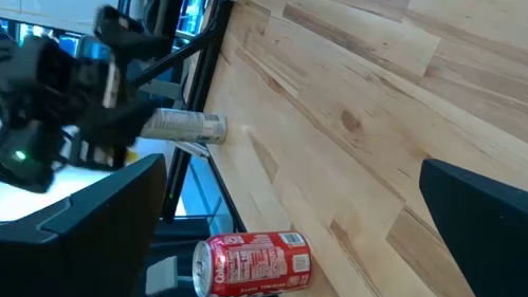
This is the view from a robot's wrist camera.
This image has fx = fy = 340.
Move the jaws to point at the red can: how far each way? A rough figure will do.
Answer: 30 mm left, then 212 mm down
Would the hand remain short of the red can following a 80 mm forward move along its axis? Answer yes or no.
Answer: Yes
